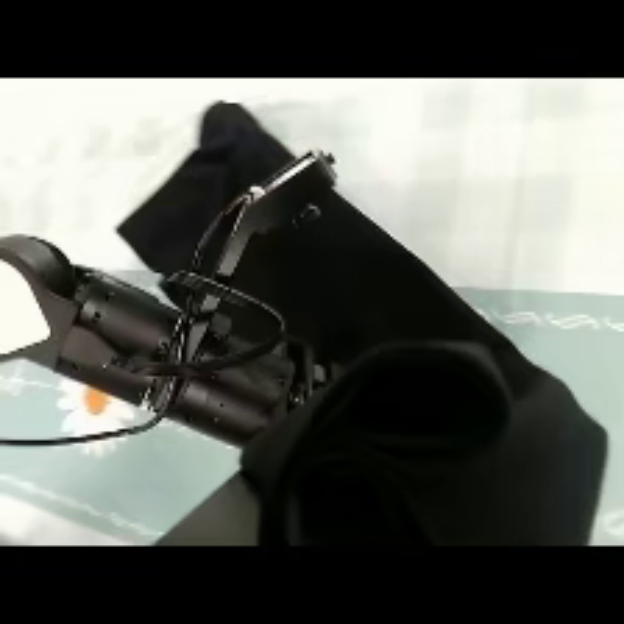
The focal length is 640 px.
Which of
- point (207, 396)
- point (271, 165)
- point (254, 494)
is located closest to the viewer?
point (254, 494)

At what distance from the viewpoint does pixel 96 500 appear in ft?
2.14

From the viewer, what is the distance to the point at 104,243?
0.69 m

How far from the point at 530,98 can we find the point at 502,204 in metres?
0.08

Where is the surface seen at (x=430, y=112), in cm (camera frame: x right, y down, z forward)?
(12.3, -18.0, 49.3)

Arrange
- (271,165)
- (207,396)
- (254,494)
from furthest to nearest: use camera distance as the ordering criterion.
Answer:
(271,165) → (207,396) → (254,494)

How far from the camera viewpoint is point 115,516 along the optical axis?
2.082 ft

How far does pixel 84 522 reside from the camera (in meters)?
0.66

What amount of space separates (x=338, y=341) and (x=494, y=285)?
0.388 ft

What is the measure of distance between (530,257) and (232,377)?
22.7 cm

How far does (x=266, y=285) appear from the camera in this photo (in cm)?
50.9

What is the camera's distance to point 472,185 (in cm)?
47.0

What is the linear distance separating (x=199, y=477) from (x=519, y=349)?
0.30 meters

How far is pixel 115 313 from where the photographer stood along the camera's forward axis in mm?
369

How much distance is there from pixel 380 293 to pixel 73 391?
0.38m

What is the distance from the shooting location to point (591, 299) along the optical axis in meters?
0.42

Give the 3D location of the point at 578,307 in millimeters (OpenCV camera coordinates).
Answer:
(202, -26, 421)

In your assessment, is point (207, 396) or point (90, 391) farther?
point (90, 391)

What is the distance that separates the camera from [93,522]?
2.133 feet

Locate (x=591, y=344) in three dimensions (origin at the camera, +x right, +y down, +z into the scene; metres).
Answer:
(0.208, -0.002, 0.414)

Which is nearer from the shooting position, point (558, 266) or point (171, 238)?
point (558, 266)

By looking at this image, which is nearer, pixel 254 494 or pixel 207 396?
pixel 254 494

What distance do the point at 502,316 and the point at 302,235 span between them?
0.526 feet
